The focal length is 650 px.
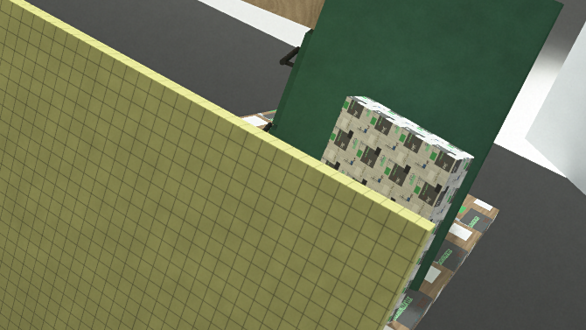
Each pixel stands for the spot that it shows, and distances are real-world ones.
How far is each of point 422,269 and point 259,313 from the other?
21.99 inches

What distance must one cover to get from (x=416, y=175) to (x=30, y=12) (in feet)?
1.687

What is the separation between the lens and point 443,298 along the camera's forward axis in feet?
8.268

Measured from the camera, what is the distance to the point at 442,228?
1.060 meters

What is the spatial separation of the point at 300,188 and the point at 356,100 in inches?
16.36

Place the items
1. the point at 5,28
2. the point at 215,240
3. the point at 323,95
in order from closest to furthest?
1. the point at 215,240
2. the point at 5,28
3. the point at 323,95

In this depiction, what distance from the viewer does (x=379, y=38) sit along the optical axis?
986mm

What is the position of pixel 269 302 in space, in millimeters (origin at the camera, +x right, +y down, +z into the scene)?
(-21, 122, 581)

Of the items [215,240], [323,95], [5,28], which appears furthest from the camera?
[323,95]

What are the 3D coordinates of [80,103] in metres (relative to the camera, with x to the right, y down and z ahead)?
(-0.210, -0.060, 0.642)

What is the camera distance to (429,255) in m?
1.078

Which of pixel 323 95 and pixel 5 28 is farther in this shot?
pixel 323 95

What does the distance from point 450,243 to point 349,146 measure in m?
0.511

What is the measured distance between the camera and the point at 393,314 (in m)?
0.968

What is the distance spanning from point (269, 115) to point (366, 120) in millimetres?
796

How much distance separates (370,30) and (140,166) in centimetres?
49.3

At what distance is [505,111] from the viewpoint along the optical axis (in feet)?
3.237

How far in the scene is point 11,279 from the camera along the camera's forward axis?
0.733 metres

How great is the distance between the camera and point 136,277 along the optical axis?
0.647m

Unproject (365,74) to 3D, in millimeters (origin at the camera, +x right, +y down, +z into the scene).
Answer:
(111, -139, 1006)

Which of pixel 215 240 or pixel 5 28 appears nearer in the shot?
pixel 215 240

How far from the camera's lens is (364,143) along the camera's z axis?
3.046ft
